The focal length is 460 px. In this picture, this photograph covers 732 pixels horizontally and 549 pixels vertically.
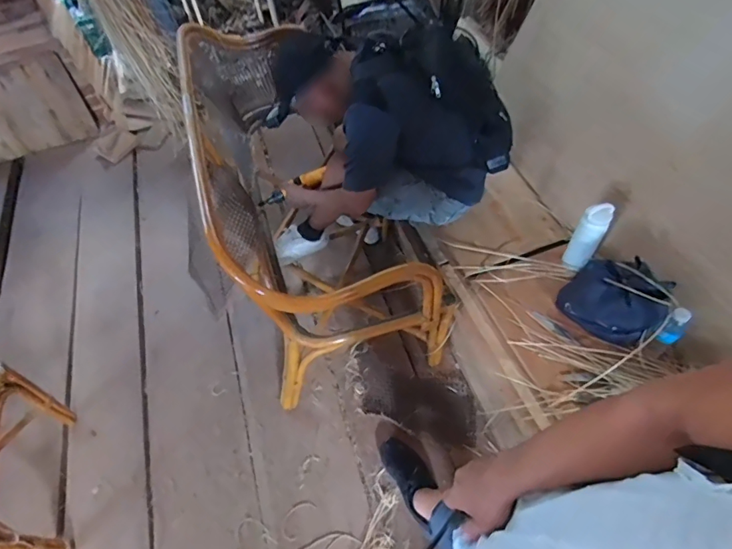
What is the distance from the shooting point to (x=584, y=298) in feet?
3.54

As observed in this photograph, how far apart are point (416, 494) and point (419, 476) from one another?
44 mm

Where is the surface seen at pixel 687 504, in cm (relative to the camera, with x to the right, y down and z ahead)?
(19.2, 13.8, 28.5)

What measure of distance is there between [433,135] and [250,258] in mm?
619

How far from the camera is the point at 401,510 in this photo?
4.081 ft

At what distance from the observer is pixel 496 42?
160.5cm

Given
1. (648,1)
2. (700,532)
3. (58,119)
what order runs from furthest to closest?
1. (58,119)
2. (648,1)
3. (700,532)

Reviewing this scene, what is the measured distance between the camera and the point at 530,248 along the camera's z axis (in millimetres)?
1350

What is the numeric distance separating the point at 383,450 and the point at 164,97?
1.58 meters

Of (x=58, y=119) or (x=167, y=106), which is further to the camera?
(x=58, y=119)

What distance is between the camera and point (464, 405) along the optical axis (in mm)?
1403

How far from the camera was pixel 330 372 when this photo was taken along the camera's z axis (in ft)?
4.88

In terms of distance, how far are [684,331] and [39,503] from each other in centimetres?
172.7

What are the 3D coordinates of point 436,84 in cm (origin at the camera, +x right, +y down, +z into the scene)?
(16.4, -45.1, 109.2)

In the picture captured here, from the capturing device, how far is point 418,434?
4.400ft

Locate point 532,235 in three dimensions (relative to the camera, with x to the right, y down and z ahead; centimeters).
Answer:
(49.0, -11.5, 138.0)

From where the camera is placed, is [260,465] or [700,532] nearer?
[700,532]

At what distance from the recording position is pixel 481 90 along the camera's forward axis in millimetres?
1187

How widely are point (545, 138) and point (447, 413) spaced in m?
0.88

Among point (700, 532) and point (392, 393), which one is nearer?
point (700, 532)

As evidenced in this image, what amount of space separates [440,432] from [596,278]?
62.7cm

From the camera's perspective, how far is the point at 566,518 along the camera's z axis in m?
0.39

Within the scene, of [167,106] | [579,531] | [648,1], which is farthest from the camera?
[167,106]
